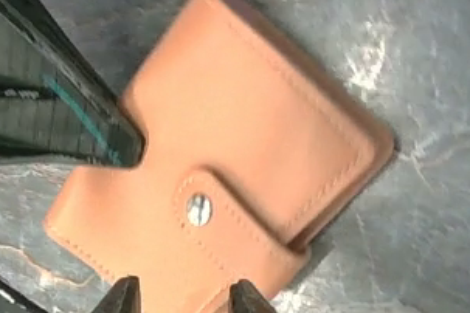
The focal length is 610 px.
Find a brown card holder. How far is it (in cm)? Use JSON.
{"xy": [261, 149], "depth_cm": 17.8}
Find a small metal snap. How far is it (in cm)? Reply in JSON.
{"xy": [199, 205], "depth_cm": 19.1}
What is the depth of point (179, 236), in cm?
19.8
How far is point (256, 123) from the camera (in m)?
0.177
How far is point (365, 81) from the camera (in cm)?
17.4
